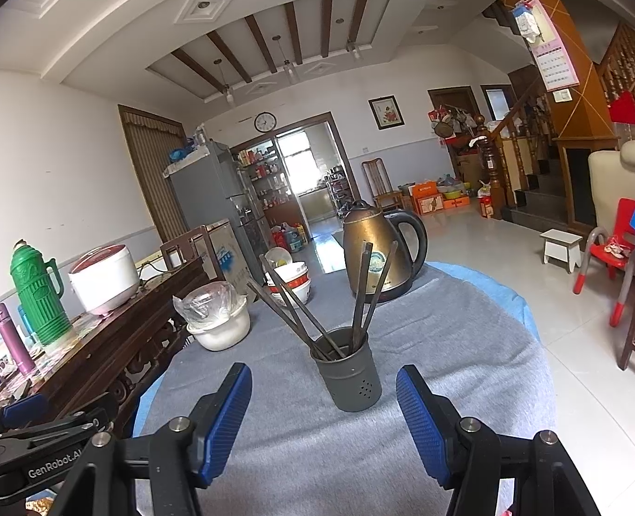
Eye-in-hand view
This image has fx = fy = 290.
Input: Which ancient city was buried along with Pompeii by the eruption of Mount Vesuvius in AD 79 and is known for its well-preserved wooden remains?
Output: Herculaneum was buried along with Pompeii in that eruption.
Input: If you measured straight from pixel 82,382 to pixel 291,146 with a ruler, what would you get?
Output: 4.82 meters
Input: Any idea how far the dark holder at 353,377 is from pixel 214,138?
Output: 5.10 meters
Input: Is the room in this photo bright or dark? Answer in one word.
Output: Bright
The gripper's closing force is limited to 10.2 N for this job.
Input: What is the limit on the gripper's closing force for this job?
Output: The gripper's closing force is limited to 10.2 N.
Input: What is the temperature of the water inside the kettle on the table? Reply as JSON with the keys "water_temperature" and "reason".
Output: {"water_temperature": null, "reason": "A photo can't show how hot the contents of the kettle are, or whether there is any water in it."}
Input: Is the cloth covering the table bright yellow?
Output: No, it's grey.
